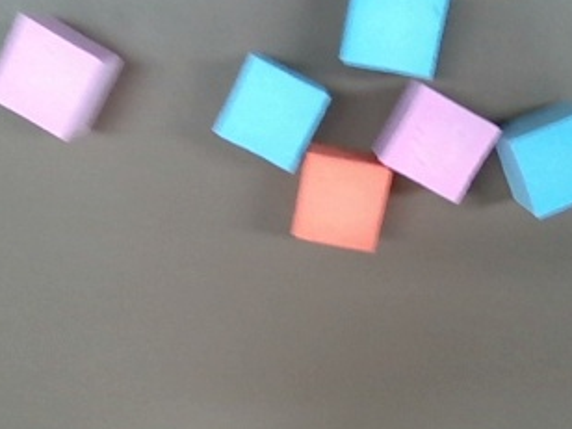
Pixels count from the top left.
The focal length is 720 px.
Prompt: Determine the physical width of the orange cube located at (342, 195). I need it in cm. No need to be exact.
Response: Around 6 centimeters

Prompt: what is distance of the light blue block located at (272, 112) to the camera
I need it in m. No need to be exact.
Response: Around 0.49 meters

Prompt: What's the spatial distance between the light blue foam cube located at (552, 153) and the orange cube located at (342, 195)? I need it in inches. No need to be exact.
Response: Around 6 inches

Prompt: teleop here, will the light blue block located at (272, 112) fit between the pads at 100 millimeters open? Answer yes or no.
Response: Yes

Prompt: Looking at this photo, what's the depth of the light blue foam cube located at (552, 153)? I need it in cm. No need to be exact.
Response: Around 50 centimeters

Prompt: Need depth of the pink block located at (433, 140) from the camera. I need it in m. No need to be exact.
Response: Around 0.50 meters

